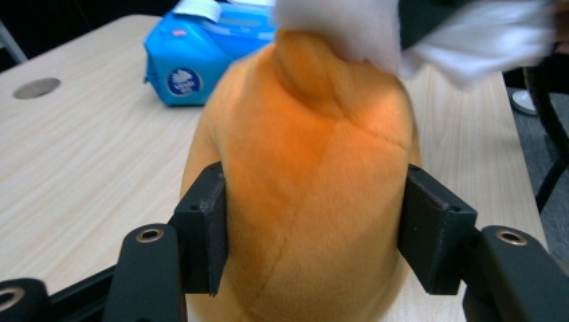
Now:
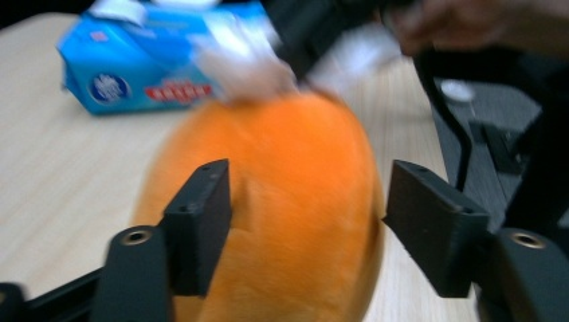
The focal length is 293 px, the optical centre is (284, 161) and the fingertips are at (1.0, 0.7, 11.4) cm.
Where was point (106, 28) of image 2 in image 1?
[186, 25]
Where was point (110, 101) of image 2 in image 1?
[184, 94]
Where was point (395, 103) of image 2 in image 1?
[471, 115]
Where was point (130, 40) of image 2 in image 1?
[207, 37]
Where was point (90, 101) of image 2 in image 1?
[167, 94]
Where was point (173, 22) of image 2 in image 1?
[246, 20]
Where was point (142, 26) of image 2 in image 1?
[217, 22]
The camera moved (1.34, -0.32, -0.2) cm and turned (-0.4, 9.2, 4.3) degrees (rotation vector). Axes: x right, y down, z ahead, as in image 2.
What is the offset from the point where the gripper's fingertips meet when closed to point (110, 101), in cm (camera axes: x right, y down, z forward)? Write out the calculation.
Match in image 1: (184, 94)
Lens distortion: small, but the shift is too small to rely on once the turn is undone
Estimated depth ≈ 27.3 cm
Right of the camera ≈ -16.4 cm
Down from the camera ≈ -5.7 cm
Offset = (right, down, depth) - fingertips = (-16.4, -5.7, 27.3) - (1.0, 0.7, 11.4) = (-17.4, -6.4, 15.9) cm
Between the fingers? no
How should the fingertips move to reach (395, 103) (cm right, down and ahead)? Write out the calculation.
Match in image 1: (471, 115)
Lens distortion: small, but the shift is too small to rely on once the turn is undone
Estimated depth ≈ 31.4 cm
Right of the camera = (x - centre x) · depth / focal length = (395 - 284) · 31.4 / 293 = 11.9 cm
Down from the camera = (y - centre y) · depth / focal length = (103 - 161) · 31.4 / 293 = -6.2 cm
Offset = (right, down, depth) - fingertips = (11.9, -6.2, 31.4) - (1.0, 0.7, 11.4) = (10.9, -6.9, 20.0) cm
Between the fingers? no
